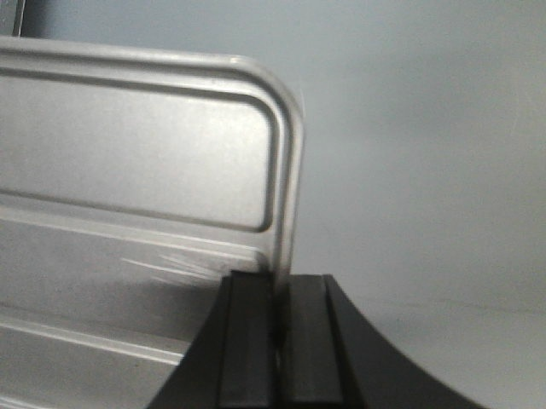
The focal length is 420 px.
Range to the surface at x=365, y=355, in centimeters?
Approximately 7.7 cm.

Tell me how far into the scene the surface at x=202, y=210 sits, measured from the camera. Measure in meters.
Looks like 0.117 m.

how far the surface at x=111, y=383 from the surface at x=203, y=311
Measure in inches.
About 1.5 in.

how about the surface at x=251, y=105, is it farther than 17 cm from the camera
nope

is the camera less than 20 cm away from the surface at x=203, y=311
yep

